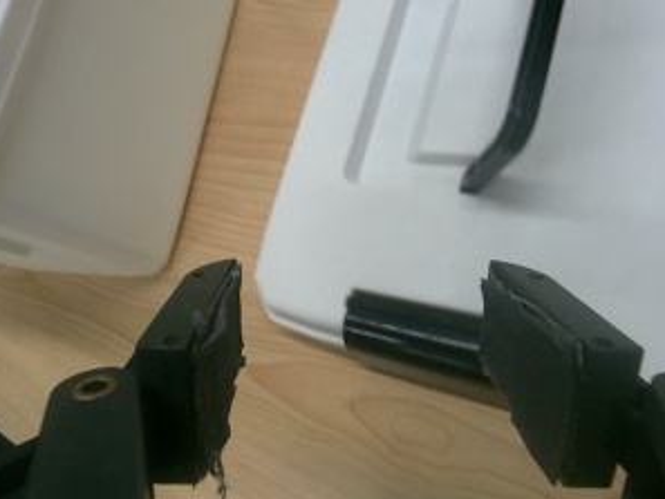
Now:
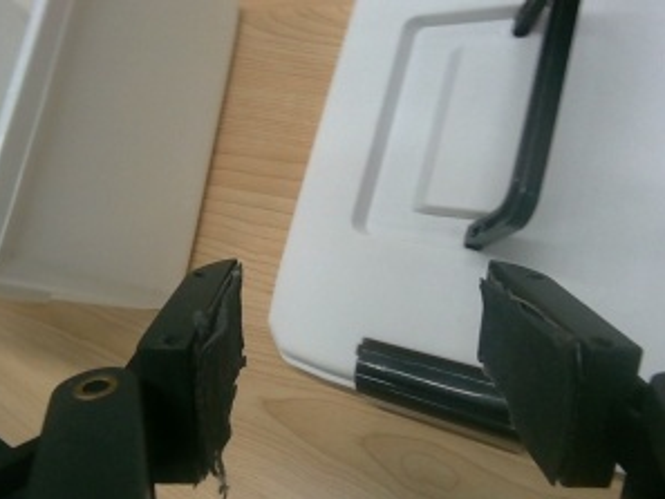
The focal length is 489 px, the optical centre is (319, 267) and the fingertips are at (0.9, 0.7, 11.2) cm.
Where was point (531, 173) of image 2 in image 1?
[528, 92]
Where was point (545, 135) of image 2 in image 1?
[544, 50]
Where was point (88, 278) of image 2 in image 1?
[73, 231]
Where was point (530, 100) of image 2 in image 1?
[528, 21]
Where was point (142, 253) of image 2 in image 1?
[131, 211]
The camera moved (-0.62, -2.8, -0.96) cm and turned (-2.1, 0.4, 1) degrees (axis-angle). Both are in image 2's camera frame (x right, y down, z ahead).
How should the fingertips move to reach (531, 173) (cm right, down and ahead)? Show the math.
Same point in image 1: (528, 92)
Lens distortion: small
With the camera's turn undone = (528, 92) rotated by (2.1, -0.4, -1) degrees = (524, 68)
Disparity in y = 68 - 173 = -105 px
Pixels from centre = 68 - 267 = -199 px
Depth = (focal length · move down - pixels from centre · move ahead) / disparity = (489 · (-2.8) - (-199) · (-0.96)) / (-105) = (-1369.2 - 191.04) / (-105) = -1560.24 / (-105) = 14.9 cm
Right of the camera = (x - centre x) · depth / focal length = (531 - 319) · 14.9 / 489 = 6.5 cm
Down from the camera = (y - centre y) · depth / focal length = (173 - 267) · 14.9 / 489 = -2.9 cm
Offset = (right, down, depth) - fingertips = (6.5, -2.9, 14.9) - (0.9, 0.7, 11.2) = (5.6, -3.6, 3.7) cm
Would the fingertips close on that exact spot? no
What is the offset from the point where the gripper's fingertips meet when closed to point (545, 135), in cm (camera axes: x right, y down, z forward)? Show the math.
Same point in image 1: (544, 50)
Lens distortion: small
With the camera's turn undone = (544, 50) rotated by (2.1, -0.4, -1) degrees = (540, 25)
Disparity in y = 25 - 135 = -110 px
Pixels from centre = 25 - 267 = -242 px
Depth = (focal length · move down - pixels from centre · move ahead) / disparity = (489 · (-2.8) - (-242) · (-0.96)) / (-110) = (-1369.2 - 232.32) / (-110) = -1601.52 / (-110) = 14.6 cm
Right of the camera = (x - centre x) · depth / focal length = (545 - 319) · 14.6 / 489 = 6.7 cm
Down from the camera = (y - centre y) · depth / focal length = (135 - 267) · 14.6 / 489 = -3.9 cm
Offset = (right, down, depth) - fingertips = (6.7, -3.9, 14.6) - (0.9, 0.7, 11.2) = (5.8, -4.6, 3.4) cm
Would the fingertips close on that exact spot? no
